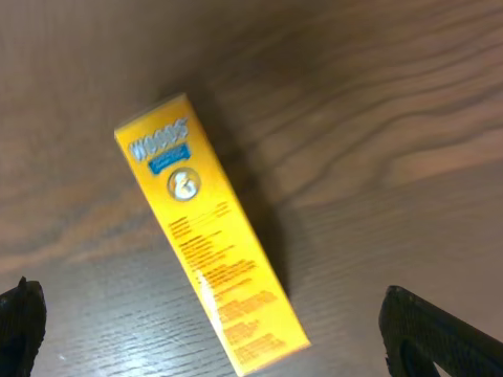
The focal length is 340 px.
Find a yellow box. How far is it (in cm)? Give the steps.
Location: (169, 153)
Endpoints: (177, 254), (246, 219)
Size in the image = sqrt((246 - 177)**2 + (254 - 219)**2) = 77 px
Actual size ~ 3.9 cm
Distance from the camera = focal length * actual size / size in the image = 340 * 3.9 / 77 = 17.2 cm
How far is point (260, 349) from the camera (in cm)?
17.0
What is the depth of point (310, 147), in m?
0.227
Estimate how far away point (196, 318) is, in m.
0.228
